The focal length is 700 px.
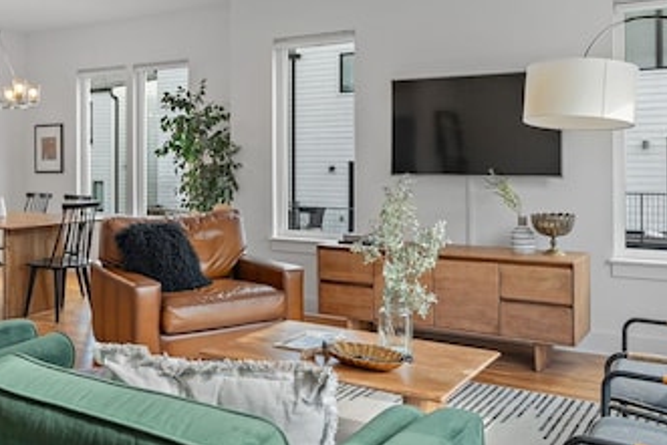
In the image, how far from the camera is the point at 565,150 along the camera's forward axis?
4.58m

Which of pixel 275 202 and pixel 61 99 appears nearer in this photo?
pixel 275 202

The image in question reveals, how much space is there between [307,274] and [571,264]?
2356 mm

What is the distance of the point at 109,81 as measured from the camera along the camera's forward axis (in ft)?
24.7

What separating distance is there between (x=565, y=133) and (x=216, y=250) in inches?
96.6

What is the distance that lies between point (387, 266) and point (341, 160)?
3050 millimetres

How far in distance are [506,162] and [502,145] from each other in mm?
113

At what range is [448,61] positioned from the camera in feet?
16.3

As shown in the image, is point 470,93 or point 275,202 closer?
point 470,93

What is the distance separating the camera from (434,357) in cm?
291

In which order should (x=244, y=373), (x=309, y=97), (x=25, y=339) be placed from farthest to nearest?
1. (x=309, y=97)
2. (x=25, y=339)
3. (x=244, y=373)

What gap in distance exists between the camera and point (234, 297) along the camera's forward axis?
4.25m

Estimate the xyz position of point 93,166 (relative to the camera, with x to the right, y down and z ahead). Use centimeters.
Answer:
(-266, -63, 775)

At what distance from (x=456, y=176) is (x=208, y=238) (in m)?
1.79

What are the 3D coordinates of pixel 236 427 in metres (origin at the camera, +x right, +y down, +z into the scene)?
(-0.15, 0.32, 1.14)

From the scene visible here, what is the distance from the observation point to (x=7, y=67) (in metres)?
7.83

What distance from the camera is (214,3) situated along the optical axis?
6.55 metres

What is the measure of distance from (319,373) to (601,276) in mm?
3502

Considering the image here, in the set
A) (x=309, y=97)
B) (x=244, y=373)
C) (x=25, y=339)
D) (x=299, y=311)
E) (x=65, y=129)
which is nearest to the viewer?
(x=244, y=373)

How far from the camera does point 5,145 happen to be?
7980 mm

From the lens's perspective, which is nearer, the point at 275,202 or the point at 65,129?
the point at 275,202

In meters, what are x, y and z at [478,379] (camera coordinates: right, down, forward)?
(0.83, 0.89, 4.08)

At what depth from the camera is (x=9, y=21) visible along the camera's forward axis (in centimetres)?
732
